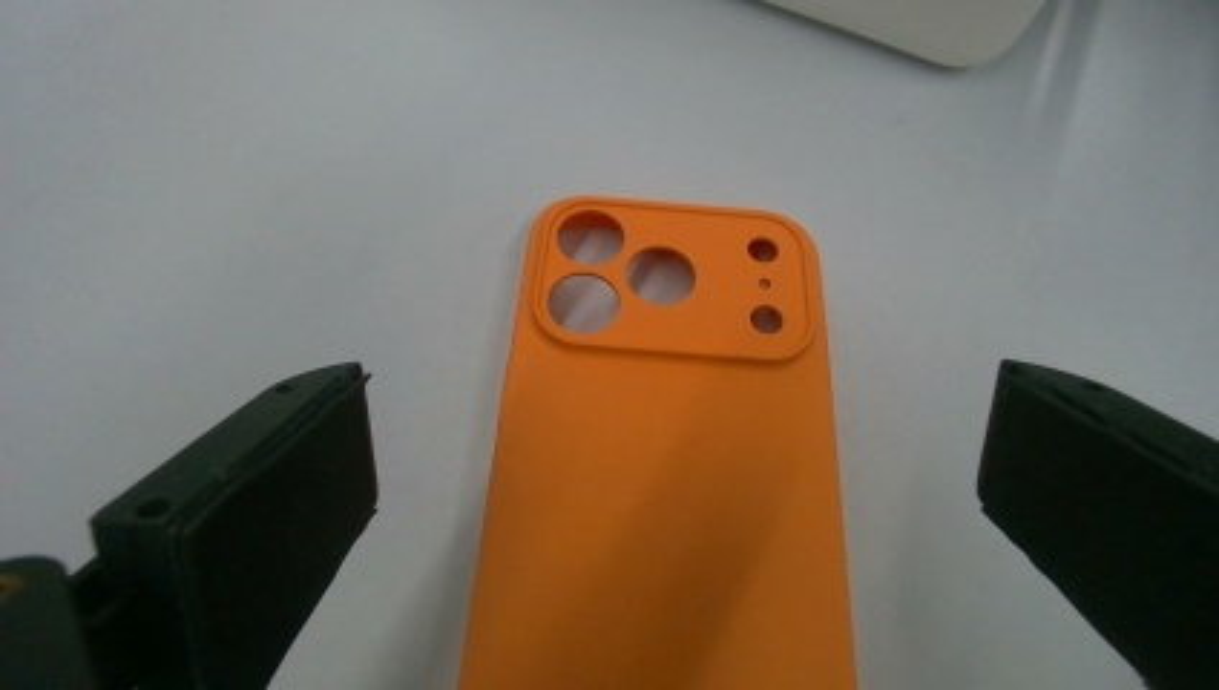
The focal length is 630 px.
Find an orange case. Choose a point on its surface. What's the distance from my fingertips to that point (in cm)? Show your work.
Where the fingertips would meet: pixel (663, 386), depth ≈ 11.4 cm
Orange case: pixel (662, 582), depth ≈ 12.4 cm
Ahead = object depth − fingertip depth = 12.4 − 11.4 = 1.0 cm
Right of the fingertips ≈ 0.1 cm
Down from the fingertips ≈ 4.0 cm
Distance = √(ahead² + right² + down²) = √(1.0² + 0.1² + 4.0²) = 4.1 cm
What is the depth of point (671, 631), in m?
0.12
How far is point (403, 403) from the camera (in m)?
0.15
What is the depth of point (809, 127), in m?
0.19
